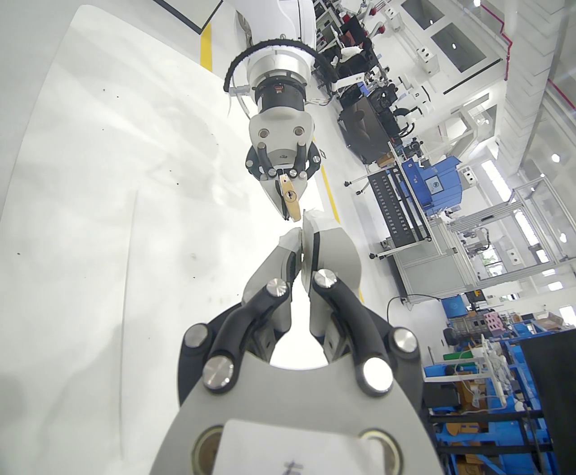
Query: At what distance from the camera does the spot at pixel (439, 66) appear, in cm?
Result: Looks like 487.2 cm.
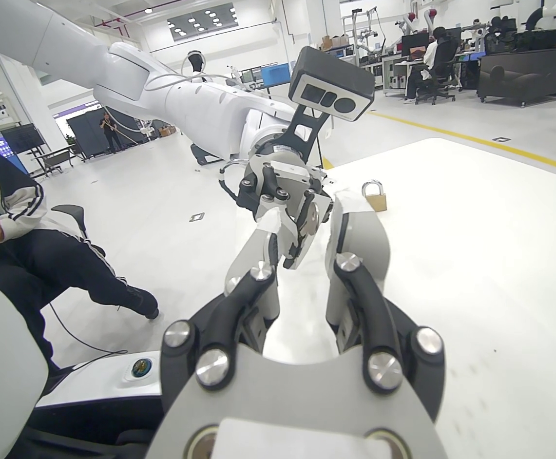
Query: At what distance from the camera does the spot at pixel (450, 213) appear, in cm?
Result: Looks like 35.8 cm.
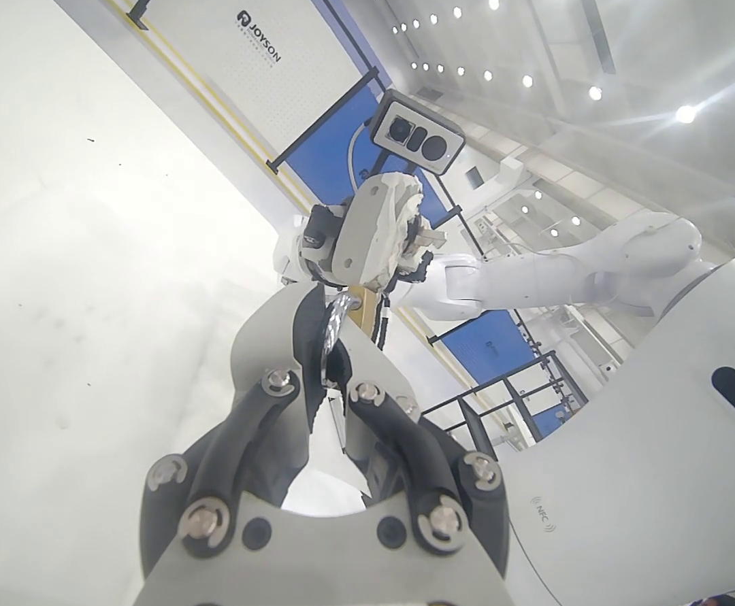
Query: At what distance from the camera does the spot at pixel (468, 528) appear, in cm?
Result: Looks like 6.5 cm.
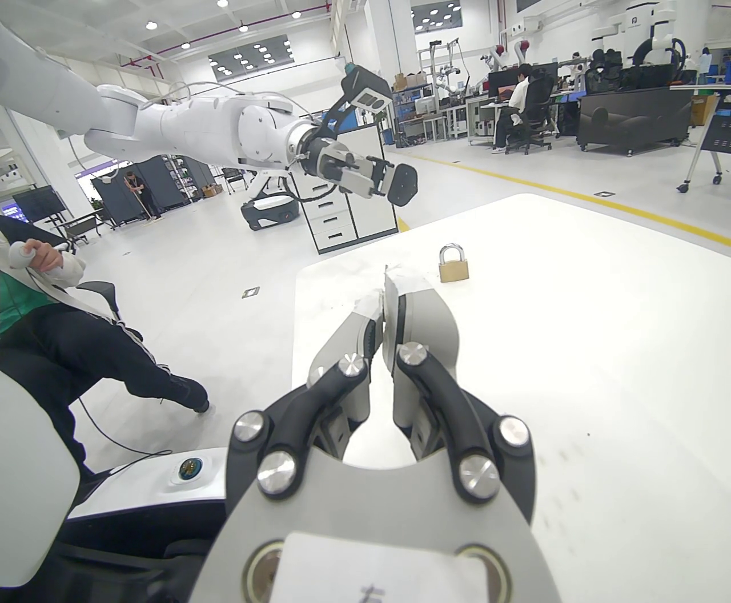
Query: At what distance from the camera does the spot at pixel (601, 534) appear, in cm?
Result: Looks like 15.6 cm.
